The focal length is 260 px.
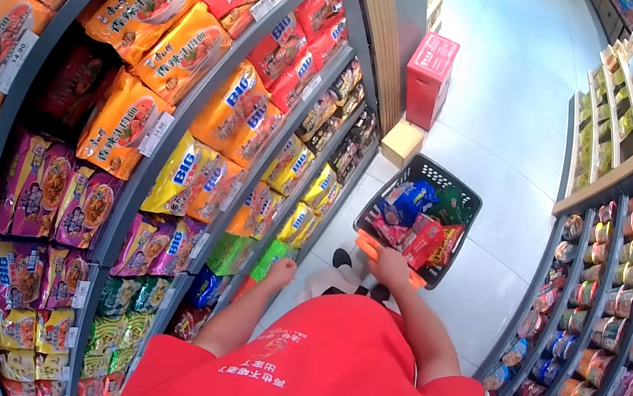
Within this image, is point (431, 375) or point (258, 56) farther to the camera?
point (258, 56)

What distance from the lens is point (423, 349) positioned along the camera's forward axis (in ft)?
1.276

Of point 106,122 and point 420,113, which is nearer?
point 106,122

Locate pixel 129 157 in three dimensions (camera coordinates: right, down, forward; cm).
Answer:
(-38.9, -9.2, 43.7)

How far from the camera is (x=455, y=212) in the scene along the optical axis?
0.969 metres

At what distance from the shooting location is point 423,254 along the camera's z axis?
3.003 ft

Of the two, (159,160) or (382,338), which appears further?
(159,160)

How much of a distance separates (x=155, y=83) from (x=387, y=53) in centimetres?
87.5

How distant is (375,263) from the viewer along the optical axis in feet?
2.129

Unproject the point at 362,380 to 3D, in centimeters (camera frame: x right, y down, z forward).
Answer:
(6.1, 21.5, 25.0)

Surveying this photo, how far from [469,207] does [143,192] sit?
118.5 centimetres

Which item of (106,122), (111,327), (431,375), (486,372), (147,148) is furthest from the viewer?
(486,372)

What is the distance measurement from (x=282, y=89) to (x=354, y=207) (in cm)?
93.2

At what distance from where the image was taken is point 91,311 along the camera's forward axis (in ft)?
1.495

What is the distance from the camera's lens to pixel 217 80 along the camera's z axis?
19.67 inches

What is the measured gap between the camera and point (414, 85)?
1.228 metres

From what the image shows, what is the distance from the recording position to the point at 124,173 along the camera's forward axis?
1.448ft

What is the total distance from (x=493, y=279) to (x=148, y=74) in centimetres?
170.3

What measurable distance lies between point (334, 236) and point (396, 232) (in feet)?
1.750

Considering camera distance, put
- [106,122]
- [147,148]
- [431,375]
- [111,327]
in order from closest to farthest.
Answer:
[431,375]
[106,122]
[147,148]
[111,327]

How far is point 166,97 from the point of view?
44.2cm

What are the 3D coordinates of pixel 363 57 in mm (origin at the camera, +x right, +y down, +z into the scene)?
(194, -552, 901)

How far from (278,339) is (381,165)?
4.426ft
